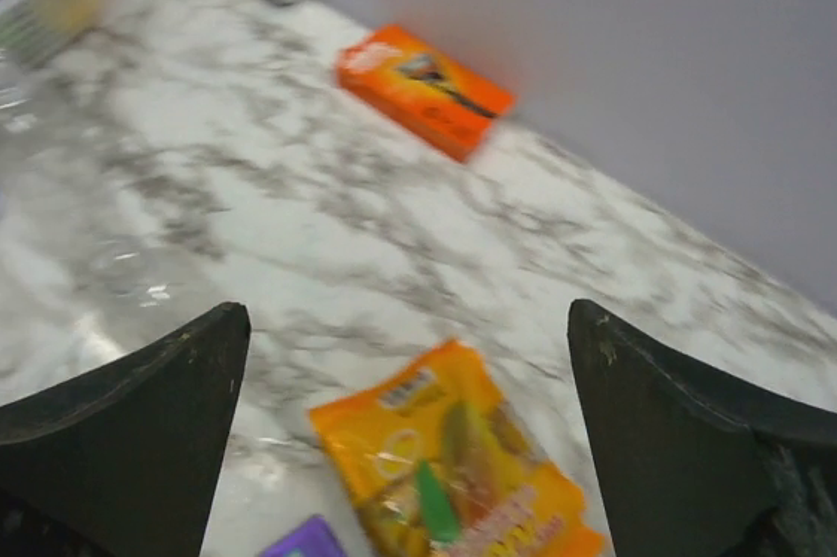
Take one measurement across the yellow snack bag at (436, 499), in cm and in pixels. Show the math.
Actual size ≈ 12.4 cm
Endpoints: (368, 534), (536, 450)
Size in pixels = √((536 − 368)² + (534 − 450)²) = 188 px
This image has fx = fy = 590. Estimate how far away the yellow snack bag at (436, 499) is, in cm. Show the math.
Distance = focal length × actual size ÷ size in pixels = 590 × 12.4 ÷ 188 = 38.9 cm
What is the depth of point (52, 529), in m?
0.073
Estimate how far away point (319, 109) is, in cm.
62.3
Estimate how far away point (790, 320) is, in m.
0.566
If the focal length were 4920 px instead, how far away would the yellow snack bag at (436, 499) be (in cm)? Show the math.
Distance = focal length × actual size ÷ size in pixels = 4920 × 12.4 ÷ 188 = 324.5 cm
